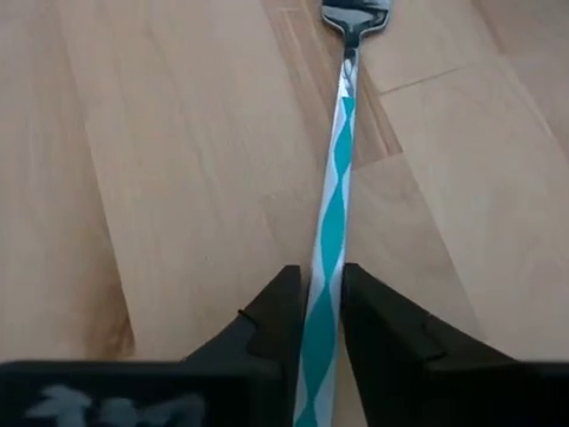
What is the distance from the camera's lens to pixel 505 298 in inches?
3.81

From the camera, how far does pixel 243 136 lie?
0.11m

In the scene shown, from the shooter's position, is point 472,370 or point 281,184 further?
point 281,184

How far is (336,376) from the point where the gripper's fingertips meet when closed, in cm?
2.7

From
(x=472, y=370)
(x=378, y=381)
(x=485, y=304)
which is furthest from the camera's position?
(x=485, y=304)

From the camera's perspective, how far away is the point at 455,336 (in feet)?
0.21

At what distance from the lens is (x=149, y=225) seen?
0.10 m

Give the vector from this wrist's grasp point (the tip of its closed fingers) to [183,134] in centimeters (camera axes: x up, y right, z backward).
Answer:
(4.2, -3.9, -0.1)

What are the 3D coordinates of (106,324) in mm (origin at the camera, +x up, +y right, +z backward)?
(-29, -46, -98)

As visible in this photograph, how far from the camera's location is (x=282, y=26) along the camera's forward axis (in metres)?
0.12

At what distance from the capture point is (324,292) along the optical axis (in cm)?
9.7

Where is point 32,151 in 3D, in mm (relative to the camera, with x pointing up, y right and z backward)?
(18, -74, -111)

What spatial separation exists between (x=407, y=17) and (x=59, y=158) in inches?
4.42

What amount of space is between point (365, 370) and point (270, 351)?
3.3 centimetres

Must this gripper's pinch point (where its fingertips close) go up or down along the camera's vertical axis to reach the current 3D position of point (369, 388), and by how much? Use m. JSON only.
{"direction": "down", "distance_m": 0.018}

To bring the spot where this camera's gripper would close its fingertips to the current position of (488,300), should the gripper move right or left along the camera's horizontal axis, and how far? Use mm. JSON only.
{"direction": "right", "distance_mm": 42}

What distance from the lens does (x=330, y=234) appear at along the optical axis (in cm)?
10.1

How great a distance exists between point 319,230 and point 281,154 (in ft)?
0.08

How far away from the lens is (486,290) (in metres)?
0.10

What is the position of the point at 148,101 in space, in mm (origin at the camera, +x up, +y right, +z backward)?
(33, -40, -113)

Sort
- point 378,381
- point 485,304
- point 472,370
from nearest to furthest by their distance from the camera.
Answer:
point 472,370 < point 378,381 < point 485,304

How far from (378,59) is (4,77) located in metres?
0.12

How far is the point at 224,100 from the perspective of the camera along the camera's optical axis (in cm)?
11.3

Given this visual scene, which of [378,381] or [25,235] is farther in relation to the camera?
[25,235]

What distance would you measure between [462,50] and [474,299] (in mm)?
73

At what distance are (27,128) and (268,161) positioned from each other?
73 millimetres
